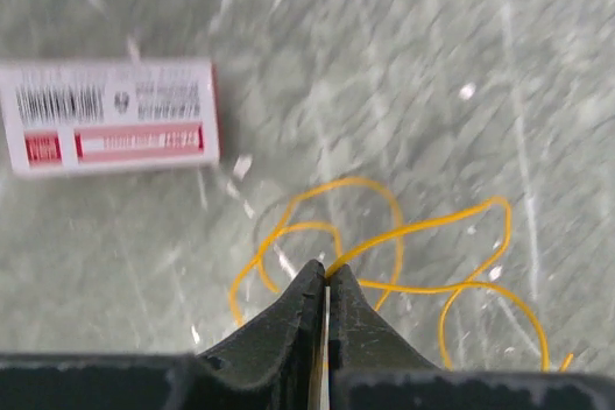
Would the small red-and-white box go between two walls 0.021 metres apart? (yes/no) No
